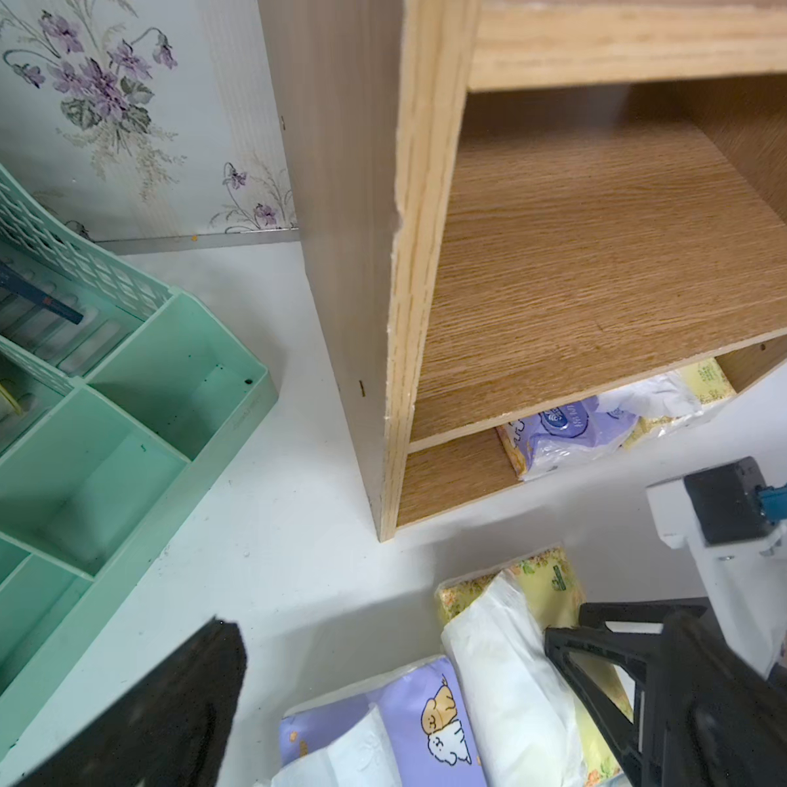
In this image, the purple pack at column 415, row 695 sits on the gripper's left.
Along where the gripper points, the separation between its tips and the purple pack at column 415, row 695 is 0.086 m.
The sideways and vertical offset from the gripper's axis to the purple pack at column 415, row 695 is 0.022 m to the left and 0.168 m down.
